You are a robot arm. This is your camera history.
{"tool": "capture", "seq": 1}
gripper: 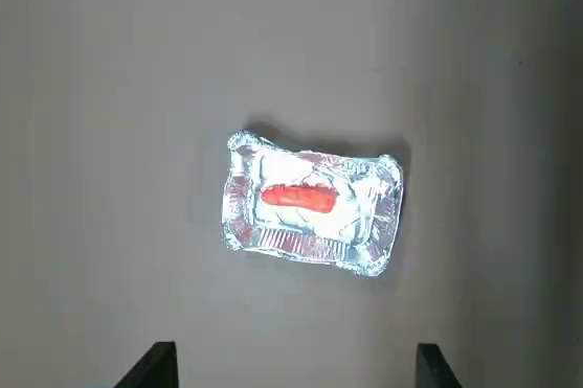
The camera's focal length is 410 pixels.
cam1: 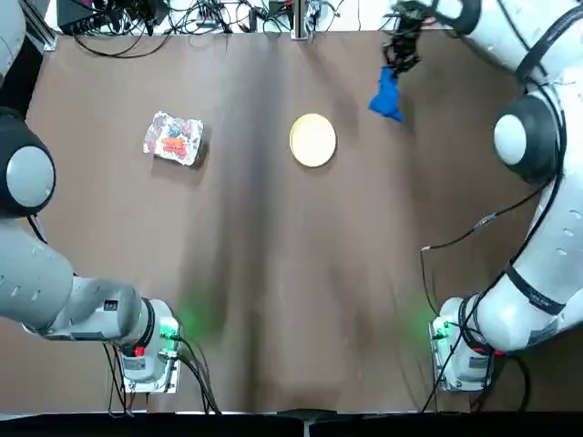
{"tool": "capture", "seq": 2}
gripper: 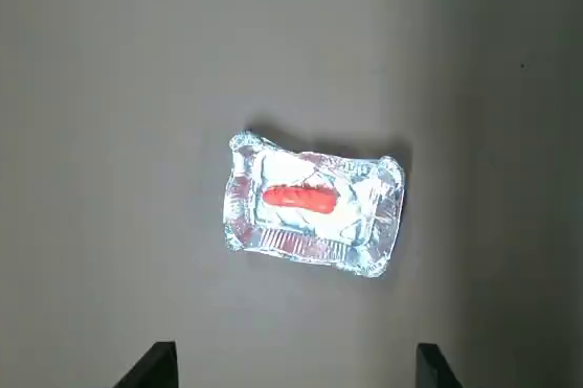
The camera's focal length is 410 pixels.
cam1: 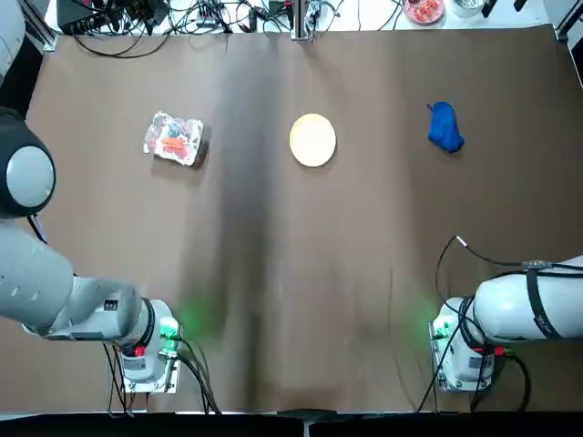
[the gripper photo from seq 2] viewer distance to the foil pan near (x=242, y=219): 20.7 inches
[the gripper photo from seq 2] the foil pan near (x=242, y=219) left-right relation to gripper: Left
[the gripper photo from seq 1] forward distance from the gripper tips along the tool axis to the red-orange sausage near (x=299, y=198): 14.9 inches
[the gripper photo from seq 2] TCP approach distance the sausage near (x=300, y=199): 14.9 inches
